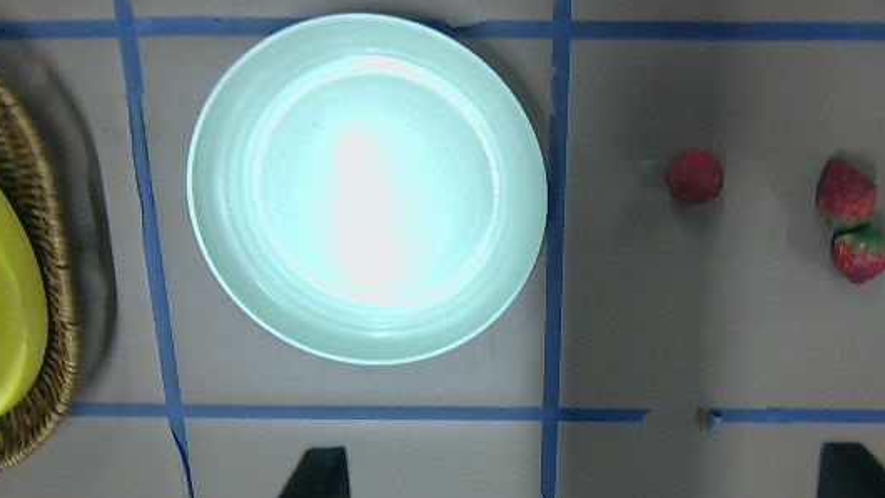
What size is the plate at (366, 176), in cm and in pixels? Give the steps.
Physical size ≈ 19.5 cm
Edges: (187, 188), (545, 188)
Size in pixels = 545 − 187 = 358 px
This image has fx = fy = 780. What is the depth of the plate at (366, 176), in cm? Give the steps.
Depth = focal length × physical size / size in pixels = 780 × 19.5 / 358 = 42.5 cm
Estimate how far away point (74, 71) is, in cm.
42.7
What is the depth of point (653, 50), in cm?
42.5
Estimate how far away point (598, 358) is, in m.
0.482
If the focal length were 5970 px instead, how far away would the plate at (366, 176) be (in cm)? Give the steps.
Depth = focal length × physical size / size in pixels = 5970 × 19.5 / 358 = 325.2 cm
